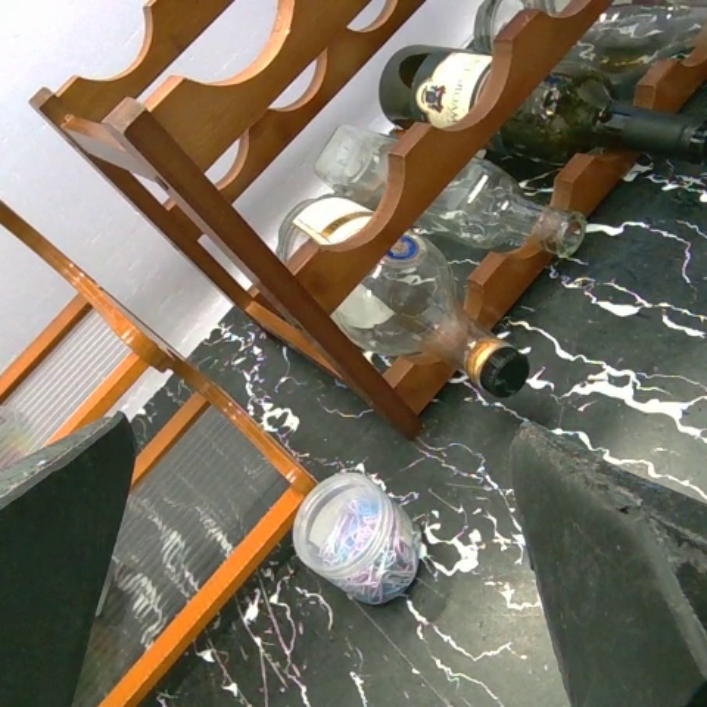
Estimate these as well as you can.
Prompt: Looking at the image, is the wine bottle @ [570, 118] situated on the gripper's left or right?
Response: Right.

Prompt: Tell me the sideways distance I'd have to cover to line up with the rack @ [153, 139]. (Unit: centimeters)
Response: 7 centimeters left.

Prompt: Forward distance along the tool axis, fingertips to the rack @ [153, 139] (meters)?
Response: 0.16 meters.

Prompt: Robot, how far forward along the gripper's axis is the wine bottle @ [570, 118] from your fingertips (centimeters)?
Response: 34 centimeters.

